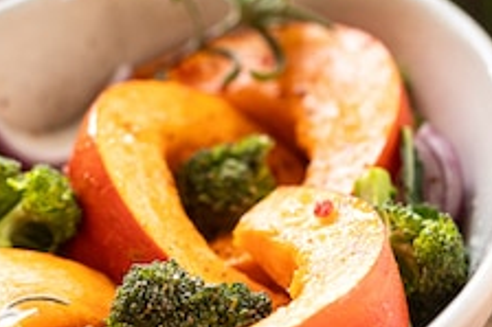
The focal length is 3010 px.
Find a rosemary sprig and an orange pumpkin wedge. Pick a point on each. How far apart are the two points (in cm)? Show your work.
Rosemary sprig: pixel (244, 1), depth: about 106.3 cm
Orange pumpkin wedge: pixel (312, 95), depth: about 103.5 cm
Offset across the image: about 4.0 cm
Depth offset = 106.3 - 103.5 = 2.8 cm
Distance = sqrt(offset across the image^2 + depth offset^2) = sqrt(4.0^2 + 2.8^2) = 4.9 cm
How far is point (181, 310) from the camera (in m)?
0.909
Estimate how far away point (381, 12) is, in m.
1.070
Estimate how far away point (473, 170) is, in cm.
100.7
